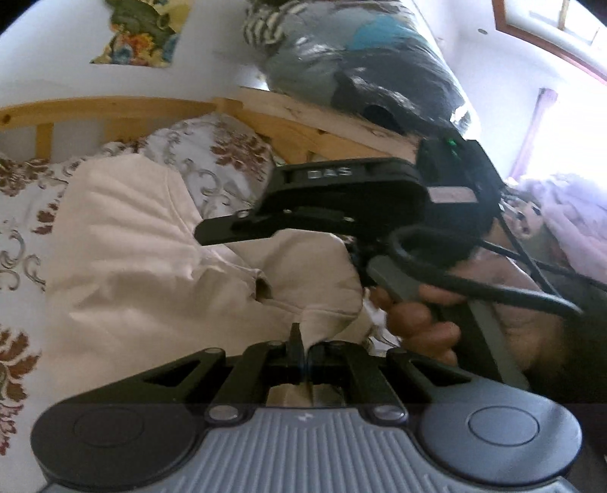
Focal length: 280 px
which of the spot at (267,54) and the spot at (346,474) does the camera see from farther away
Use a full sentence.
In this photo, of the spot at (267,54) and the spot at (346,474), the more distant one is the spot at (267,54).
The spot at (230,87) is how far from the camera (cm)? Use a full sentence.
The camera sees the spot at (230,87) at a depth of 75.6 centimeters.
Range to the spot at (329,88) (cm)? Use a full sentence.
The distance between the camera and the spot at (329,88) comes out to 50.7 centimeters.
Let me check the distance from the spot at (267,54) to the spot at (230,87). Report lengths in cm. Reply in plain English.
Straight-line distance, the spot at (267,54) to the spot at (230,87): 26.7 centimeters.
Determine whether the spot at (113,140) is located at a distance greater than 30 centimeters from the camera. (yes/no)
yes
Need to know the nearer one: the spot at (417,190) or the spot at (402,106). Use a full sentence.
Of the spot at (417,190) and the spot at (402,106), nearest the camera position is the spot at (417,190).
